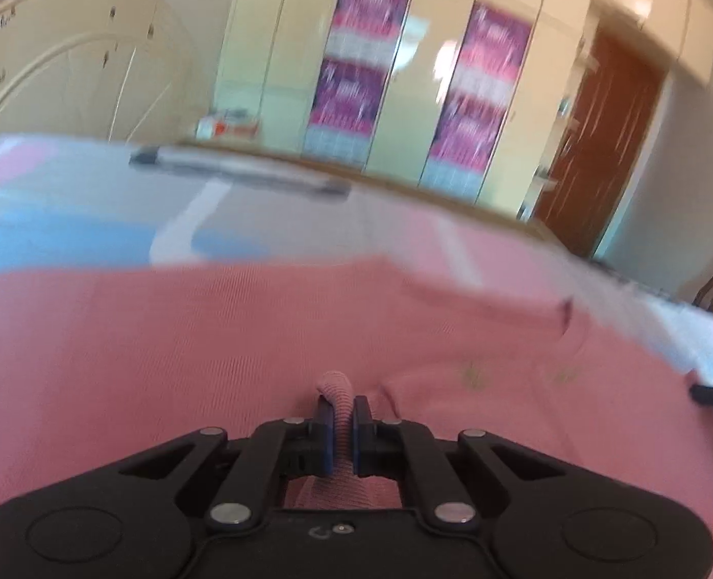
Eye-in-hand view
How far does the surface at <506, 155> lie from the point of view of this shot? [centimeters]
228.3 cm
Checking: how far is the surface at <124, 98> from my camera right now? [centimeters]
106.6 cm
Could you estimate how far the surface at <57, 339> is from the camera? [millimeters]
145 mm
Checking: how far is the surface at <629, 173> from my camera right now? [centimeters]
272.0 cm
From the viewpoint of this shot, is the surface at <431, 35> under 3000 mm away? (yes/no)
yes
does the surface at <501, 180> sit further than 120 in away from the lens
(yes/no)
no
